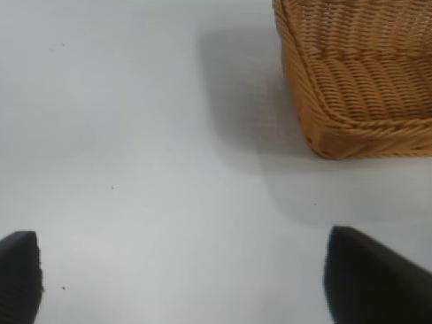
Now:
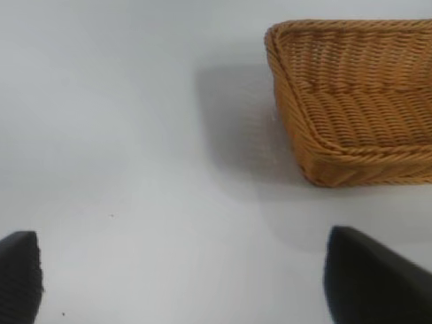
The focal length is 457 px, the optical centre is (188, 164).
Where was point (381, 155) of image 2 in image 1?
[393, 128]
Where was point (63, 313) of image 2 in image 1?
[63, 287]
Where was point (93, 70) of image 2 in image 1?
[91, 33]
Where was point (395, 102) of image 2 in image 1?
[407, 69]
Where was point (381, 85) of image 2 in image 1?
[394, 51]
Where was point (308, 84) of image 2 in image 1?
[317, 50]
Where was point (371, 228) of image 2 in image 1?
[378, 202]
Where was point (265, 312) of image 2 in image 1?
[267, 287]
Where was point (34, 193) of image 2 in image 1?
[31, 164]
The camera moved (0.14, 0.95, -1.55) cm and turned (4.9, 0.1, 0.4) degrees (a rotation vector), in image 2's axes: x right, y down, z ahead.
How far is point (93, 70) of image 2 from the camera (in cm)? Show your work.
Match in image 1: (91, 33)
Lens distortion: small
With the camera's turn undone = (91, 33) rotated by (-4.9, -0.1, -0.4) degrees = (91, 75)
Disparity in y = 75 - 70 = 5 px, too small to triangulate
Depth by eye ≈ 53.9 cm
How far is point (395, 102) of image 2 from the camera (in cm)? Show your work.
Match in image 1: (407, 69)
Lens distortion: small
With the camera's turn undone = (407, 69) rotated by (-4.9, -0.1, -0.4) degrees = (402, 108)
Disparity in x = 402 - 395 = 7 px, too small to triangulate
Depth by eye ≈ 52.6 cm
